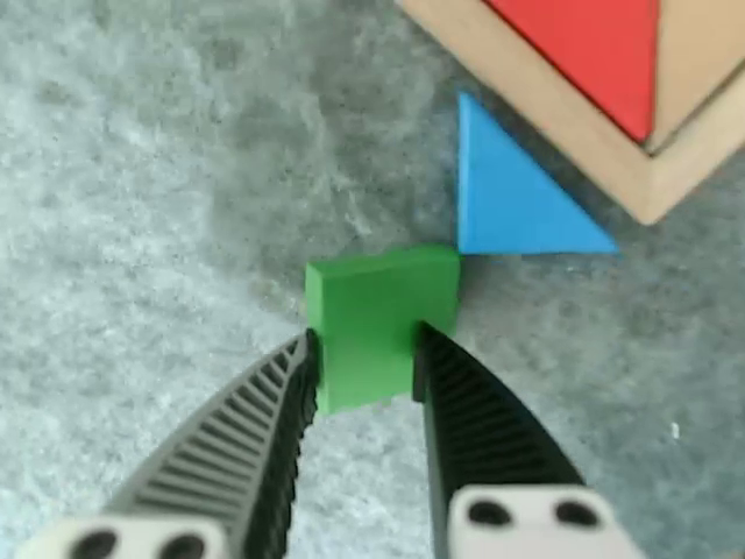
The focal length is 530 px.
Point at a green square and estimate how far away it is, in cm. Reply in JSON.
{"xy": [368, 302], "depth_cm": 12.2}
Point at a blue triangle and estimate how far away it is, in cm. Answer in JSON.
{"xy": [513, 209], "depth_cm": 11.9}
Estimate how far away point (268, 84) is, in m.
0.115
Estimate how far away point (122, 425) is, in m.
0.152
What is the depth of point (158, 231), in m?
0.128
